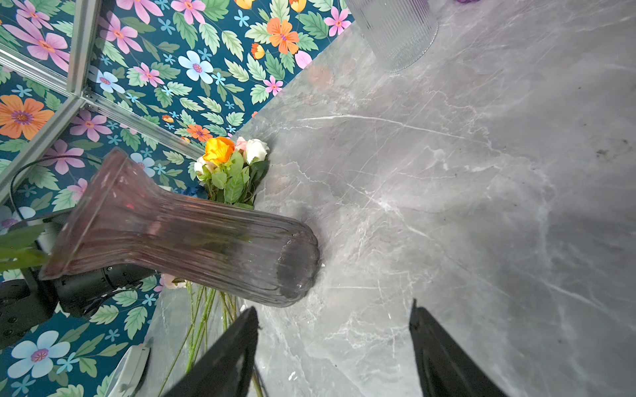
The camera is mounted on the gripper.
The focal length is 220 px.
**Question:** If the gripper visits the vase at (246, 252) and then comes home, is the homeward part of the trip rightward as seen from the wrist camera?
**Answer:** yes

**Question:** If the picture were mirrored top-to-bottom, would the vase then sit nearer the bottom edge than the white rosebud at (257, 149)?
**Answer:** no

